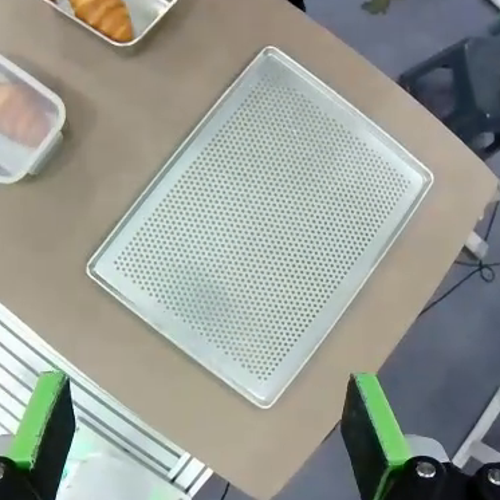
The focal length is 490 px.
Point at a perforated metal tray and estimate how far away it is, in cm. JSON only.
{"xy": [267, 220], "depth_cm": 63.9}
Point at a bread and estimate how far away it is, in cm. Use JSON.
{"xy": [97, 3], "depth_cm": 59.9}
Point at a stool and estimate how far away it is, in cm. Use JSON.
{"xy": [467, 99], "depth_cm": 117.0}
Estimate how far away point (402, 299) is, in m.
0.640
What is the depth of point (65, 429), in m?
0.124
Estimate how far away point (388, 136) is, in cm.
63.8
